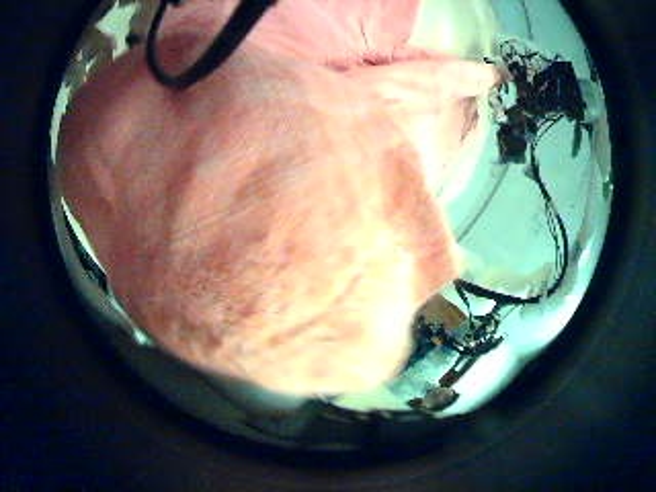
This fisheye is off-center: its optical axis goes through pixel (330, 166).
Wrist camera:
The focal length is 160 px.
| the point at (x=460, y=222) distance from viewpoint (cm) | 102 |
| depth reading for the point at (x=460, y=228) (cm) | 102 |
| the point at (x=456, y=119) depth from viewpoint (cm) | 23 |
| the point at (x=460, y=222) → the point at (x=456, y=119) length (cm) | 130 |
